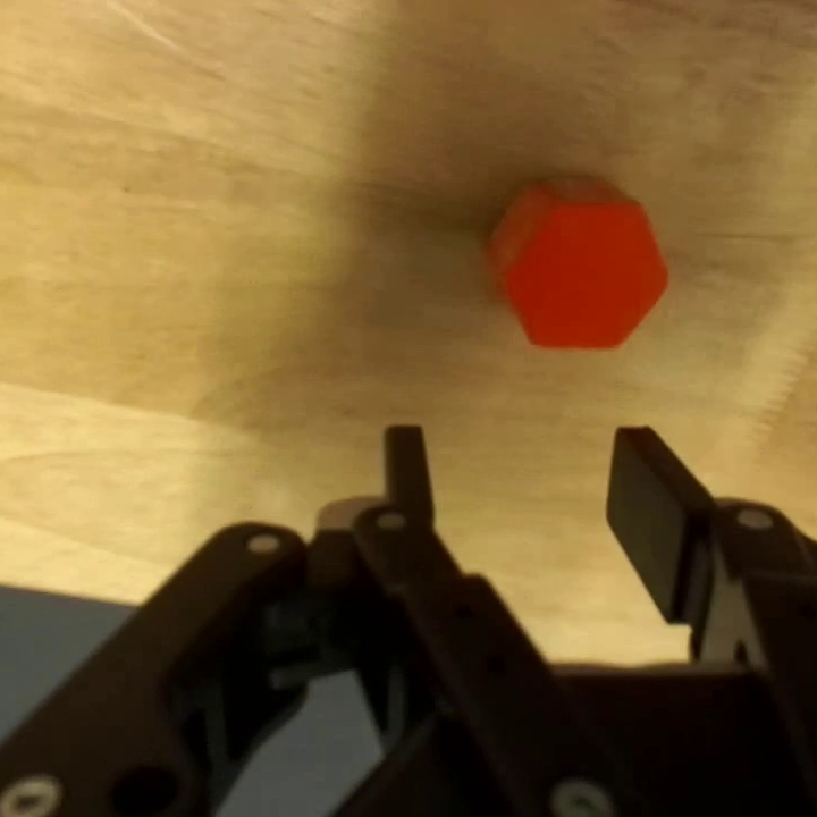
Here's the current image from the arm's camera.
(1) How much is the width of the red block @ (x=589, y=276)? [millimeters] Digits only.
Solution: 35
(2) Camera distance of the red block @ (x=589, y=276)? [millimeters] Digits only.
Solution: 179
